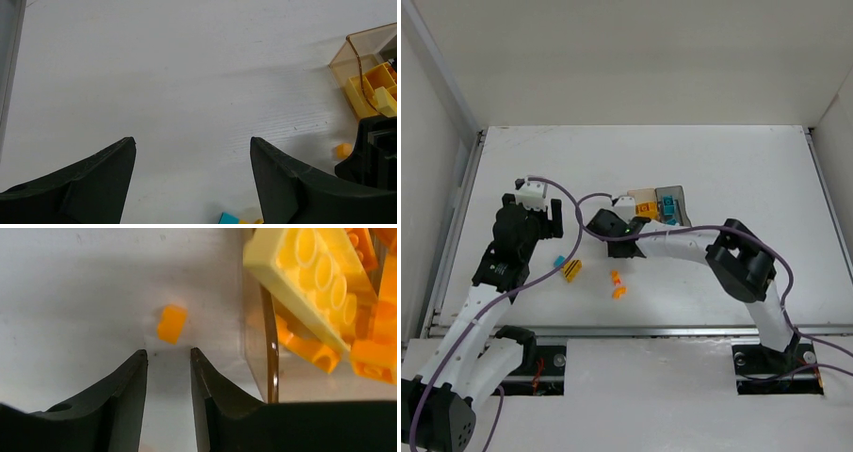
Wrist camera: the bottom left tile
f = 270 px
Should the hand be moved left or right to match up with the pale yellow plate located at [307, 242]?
right
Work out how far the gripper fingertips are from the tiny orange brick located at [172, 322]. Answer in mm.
18 millimeters
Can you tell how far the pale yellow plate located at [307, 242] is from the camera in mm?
83 millimeters
